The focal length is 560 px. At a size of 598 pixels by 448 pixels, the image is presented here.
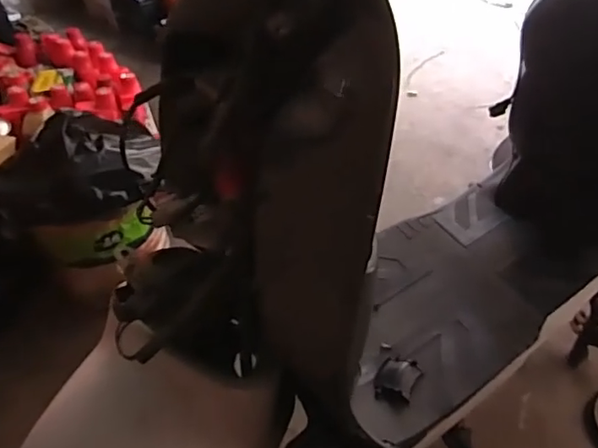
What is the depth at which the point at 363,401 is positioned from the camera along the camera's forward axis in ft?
2.441

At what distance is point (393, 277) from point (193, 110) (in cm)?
49.5

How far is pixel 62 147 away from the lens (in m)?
1.134

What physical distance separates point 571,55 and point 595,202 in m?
0.217

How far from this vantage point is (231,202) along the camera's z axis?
0.429m

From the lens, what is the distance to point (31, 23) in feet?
6.837

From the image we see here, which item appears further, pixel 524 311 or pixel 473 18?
pixel 473 18

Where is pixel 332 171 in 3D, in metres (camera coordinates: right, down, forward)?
(0.025, -0.036, 0.371)

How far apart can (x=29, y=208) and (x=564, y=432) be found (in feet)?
3.685

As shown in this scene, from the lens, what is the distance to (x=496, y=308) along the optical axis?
816 millimetres

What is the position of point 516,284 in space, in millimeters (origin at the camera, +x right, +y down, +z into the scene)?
(343, 94, 834)

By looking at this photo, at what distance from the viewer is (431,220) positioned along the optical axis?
3.155 ft

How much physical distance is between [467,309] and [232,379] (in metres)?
0.405

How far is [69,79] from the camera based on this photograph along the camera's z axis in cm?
177.3

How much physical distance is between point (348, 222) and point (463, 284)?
54.1cm

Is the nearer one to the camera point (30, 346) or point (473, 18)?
point (30, 346)

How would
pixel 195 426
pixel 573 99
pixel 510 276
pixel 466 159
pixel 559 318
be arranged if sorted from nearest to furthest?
pixel 195 426 → pixel 573 99 → pixel 510 276 → pixel 559 318 → pixel 466 159

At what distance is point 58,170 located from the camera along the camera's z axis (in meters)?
1.114

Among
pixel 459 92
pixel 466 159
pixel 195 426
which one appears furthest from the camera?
pixel 459 92

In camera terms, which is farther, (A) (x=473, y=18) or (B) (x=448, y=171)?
(A) (x=473, y=18)

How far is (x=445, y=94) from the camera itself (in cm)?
199.2

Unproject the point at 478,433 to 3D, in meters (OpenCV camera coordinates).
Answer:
(0.355, 0.406, 1.053)

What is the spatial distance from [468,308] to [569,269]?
0.165m
